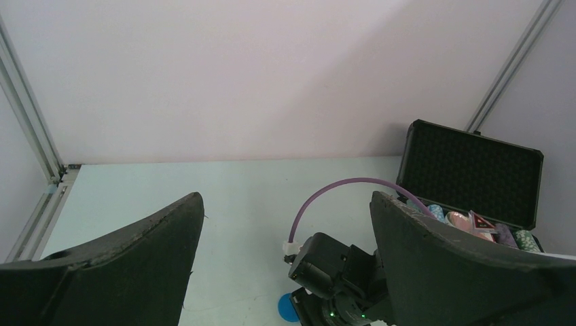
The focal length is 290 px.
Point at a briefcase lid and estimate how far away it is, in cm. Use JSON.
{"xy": [472, 170], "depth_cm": 72.8}
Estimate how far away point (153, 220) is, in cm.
10.3
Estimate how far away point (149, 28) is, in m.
0.563
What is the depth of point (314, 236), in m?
0.342
